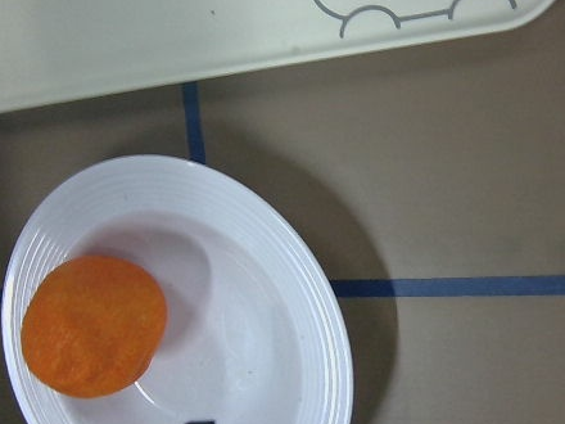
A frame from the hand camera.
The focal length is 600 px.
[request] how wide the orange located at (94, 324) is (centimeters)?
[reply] About 6.7 cm
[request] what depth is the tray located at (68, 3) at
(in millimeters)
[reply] About 351 mm
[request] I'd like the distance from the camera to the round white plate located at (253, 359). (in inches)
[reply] About 13.6 in
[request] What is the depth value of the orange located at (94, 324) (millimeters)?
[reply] About 304 mm
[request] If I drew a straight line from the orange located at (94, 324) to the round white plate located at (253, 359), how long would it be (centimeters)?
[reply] About 9.0 cm
